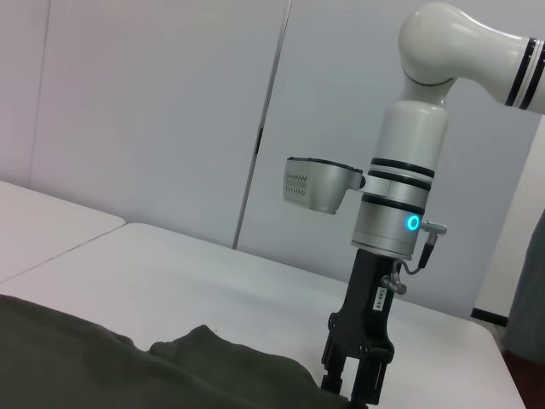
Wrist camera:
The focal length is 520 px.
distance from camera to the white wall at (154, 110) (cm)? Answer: 80.0 centimeters.
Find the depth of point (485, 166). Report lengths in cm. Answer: 73.9 centimeters.
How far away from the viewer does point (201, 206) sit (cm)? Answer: 82.3 centimeters.
